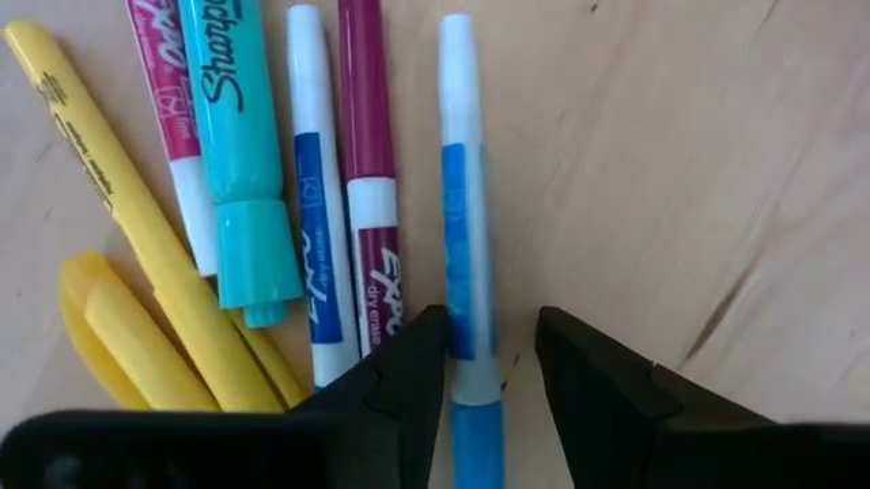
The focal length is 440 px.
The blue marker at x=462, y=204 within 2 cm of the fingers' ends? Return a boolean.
False
